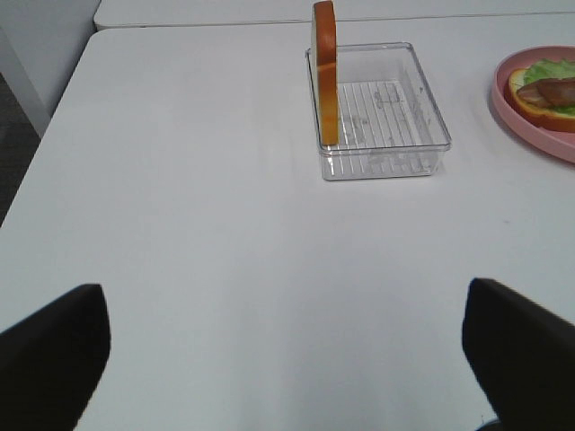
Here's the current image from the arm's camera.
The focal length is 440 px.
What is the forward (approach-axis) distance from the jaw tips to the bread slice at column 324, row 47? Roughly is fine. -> The bread slice at column 324, row 47 lies ahead of the gripper tips, along the gripper axis, by 36 centimeters.
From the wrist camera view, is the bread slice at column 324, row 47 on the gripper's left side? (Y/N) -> N.
